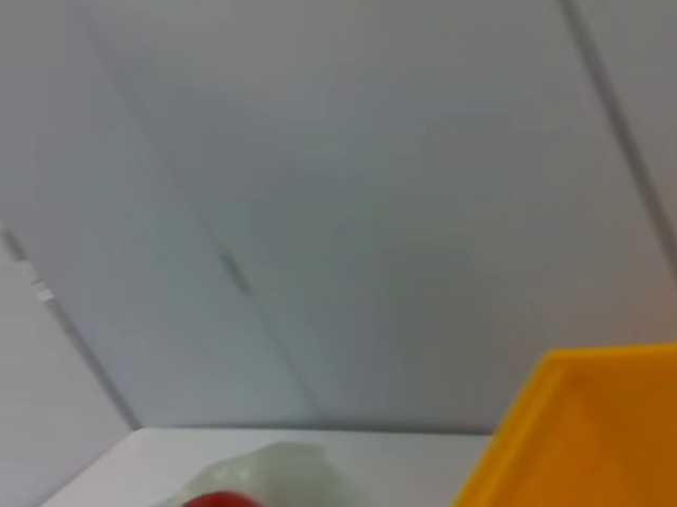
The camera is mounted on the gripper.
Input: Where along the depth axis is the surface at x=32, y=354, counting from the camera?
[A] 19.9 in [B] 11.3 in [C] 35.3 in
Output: [C]
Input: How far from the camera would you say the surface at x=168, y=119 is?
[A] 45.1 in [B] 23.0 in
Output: [B]
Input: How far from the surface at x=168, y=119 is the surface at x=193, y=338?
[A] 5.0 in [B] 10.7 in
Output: [B]
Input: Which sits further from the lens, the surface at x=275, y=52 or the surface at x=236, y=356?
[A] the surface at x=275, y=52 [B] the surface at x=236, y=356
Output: [B]
